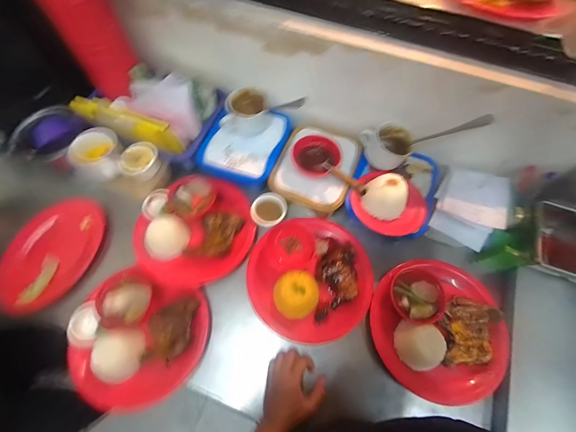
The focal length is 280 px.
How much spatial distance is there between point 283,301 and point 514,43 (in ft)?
1.811

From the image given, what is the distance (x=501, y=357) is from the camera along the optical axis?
0.489 meters

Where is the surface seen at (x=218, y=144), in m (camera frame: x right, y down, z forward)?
(-0.154, -0.159, 0.612)

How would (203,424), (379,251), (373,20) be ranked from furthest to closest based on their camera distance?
(203,424) → (379,251) → (373,20)

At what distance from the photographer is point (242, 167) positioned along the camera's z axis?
58.5 centimetres

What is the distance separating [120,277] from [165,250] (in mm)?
94

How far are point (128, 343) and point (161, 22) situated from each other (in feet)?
1.992

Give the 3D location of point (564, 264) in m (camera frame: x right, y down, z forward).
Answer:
(0.520, 0.091, 0.521)

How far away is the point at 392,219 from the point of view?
21.40 inches

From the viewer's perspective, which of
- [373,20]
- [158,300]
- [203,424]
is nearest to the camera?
[373,20]

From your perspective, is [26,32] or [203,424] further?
[203,424]

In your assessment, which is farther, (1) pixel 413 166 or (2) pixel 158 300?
(1) pixel 413 166

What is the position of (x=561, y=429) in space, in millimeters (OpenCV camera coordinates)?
(614, 480, 620)

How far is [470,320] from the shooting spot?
1.693 ft

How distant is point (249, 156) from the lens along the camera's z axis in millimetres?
613

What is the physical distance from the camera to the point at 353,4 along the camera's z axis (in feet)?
1.562

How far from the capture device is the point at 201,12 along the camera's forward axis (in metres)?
0.527

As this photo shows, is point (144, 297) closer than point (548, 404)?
Yes

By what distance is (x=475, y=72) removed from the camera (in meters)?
0.437

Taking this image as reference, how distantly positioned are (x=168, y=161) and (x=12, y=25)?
1.249ft

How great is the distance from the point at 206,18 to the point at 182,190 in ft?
1.113

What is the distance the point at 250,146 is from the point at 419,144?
1.270ft

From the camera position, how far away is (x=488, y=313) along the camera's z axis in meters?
0.513
